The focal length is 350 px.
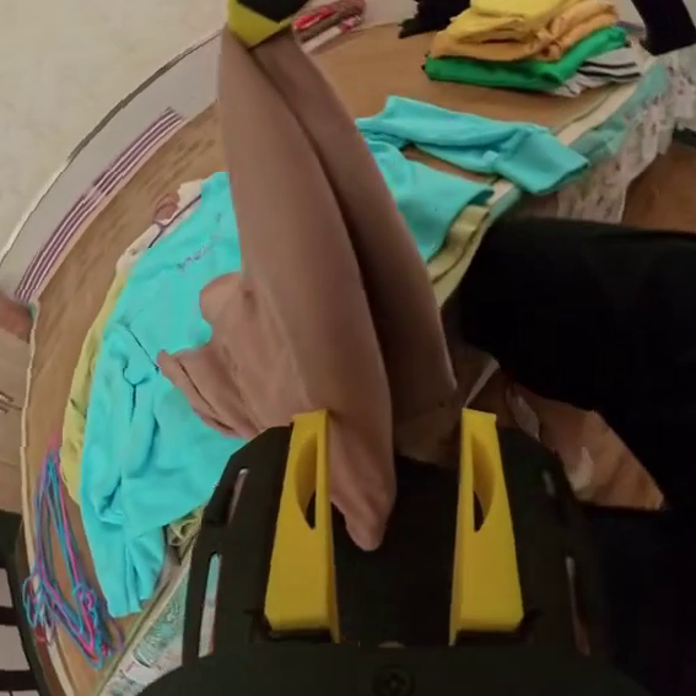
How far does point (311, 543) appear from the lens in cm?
7.1

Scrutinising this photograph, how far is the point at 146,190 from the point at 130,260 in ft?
2.548

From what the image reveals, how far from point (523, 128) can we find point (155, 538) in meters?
0.650

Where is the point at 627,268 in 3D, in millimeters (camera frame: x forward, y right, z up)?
(204, 205, 71)

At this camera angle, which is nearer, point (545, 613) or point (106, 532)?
point (545, 613)

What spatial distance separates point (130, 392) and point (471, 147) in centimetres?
56.3

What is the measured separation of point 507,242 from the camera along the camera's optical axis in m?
0.301

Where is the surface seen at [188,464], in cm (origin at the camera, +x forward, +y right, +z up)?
(33.8, -17.4, -11.5)

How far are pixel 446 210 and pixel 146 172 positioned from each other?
1.754 metres

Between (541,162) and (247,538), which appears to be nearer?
(247,538)

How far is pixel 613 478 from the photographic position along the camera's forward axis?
0.602 meters

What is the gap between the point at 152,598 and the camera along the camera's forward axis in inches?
12.82

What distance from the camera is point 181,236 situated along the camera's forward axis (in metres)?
0.654

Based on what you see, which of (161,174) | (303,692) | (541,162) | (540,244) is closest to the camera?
(303,692)

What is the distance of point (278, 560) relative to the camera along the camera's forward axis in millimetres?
67

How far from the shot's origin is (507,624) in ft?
0.154

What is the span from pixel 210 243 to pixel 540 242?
20.43 inches

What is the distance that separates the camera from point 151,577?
310 mm

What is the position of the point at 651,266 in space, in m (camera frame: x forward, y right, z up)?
(0.187, 0.213, 0.071)

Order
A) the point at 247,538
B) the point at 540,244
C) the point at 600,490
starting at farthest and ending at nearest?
1. the point at 600,490
2. the point at 540,244
3. the point at 247,538

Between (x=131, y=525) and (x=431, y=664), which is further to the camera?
(x=131, y=525)

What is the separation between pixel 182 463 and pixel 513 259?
0.391 metres

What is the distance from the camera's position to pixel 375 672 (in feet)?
0.126
